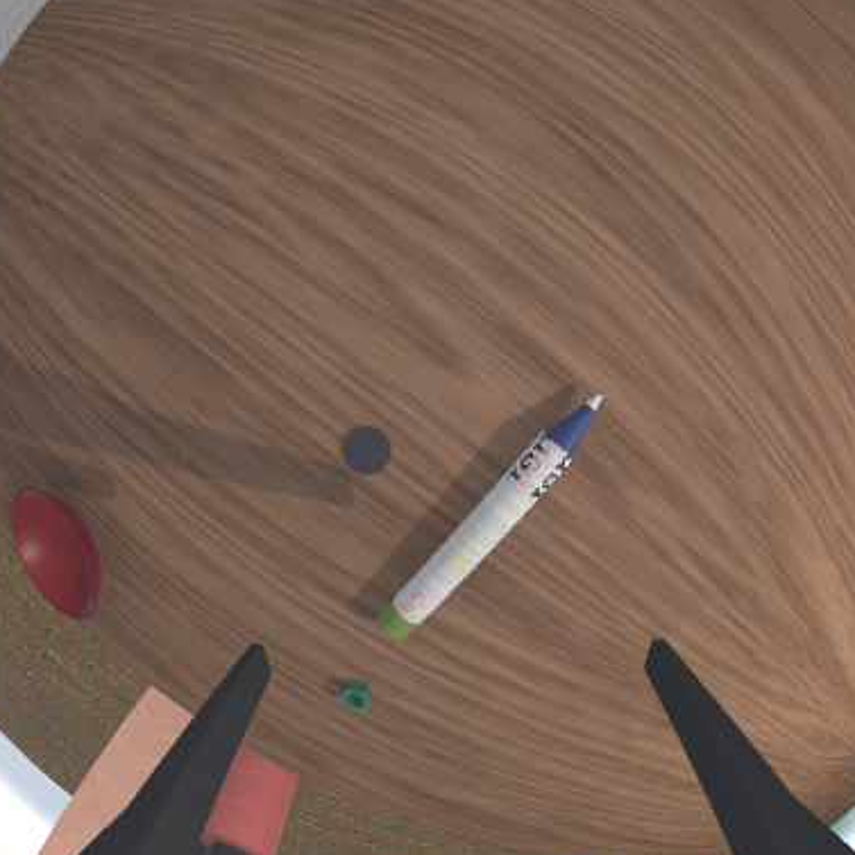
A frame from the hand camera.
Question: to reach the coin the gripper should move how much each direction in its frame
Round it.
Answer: 4 centimeters left, then 4 centimeters up, then 8 centimeters forward

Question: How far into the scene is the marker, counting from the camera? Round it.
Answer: 16 centimeters

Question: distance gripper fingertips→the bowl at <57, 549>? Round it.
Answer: 26 centimeters

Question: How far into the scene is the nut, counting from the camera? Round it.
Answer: 20 centimeters

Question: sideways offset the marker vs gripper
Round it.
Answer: 1 centimeter right

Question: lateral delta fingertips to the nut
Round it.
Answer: 6 centimeters left

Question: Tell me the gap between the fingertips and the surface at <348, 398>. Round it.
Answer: 11 centimeters

